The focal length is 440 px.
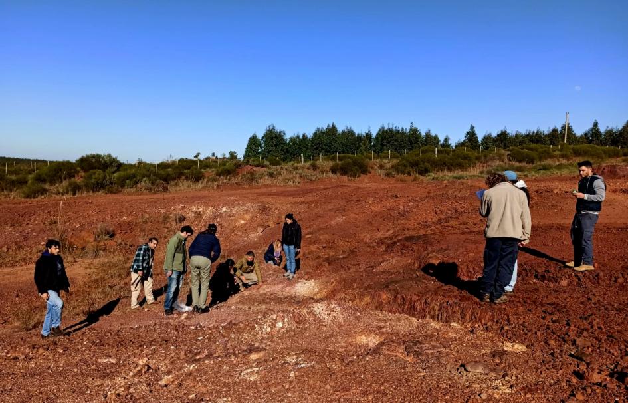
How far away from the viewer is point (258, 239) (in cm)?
1394

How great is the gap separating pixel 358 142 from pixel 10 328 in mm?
50259

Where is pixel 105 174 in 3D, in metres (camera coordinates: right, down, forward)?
(-12.50, -1.62, 26.25)

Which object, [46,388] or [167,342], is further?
[167,342]

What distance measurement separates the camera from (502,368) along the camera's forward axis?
172 inches

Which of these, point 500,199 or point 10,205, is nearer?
point 500,199

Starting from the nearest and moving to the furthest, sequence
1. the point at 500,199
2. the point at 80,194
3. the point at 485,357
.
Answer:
the point at 485,357
the point at 500,199
the point at 80,194

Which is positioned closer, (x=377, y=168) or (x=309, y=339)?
(x=309, y=339)

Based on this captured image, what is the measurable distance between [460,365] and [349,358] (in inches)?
47.2

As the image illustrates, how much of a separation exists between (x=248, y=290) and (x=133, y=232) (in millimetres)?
9030

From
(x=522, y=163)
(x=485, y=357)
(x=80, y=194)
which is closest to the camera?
(x=485, y=357)

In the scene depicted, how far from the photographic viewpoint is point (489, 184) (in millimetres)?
5832

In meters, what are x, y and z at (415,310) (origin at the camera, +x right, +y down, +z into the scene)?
(1.44, 1.55, 6.22)

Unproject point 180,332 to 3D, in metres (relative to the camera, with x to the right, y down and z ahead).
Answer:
(-2.00, 1.97, 6.55)

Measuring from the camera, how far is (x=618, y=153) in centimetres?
3566

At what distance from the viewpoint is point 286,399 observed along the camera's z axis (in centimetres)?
427

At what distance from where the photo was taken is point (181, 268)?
7.97 m

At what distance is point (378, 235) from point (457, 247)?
3.42 m

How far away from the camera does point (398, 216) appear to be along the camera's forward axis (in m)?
13.6

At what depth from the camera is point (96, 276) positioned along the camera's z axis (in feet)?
38.7

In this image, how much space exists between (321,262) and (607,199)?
8.99m

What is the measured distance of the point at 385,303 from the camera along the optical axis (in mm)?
6617

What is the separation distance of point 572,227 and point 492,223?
2119 millimetres
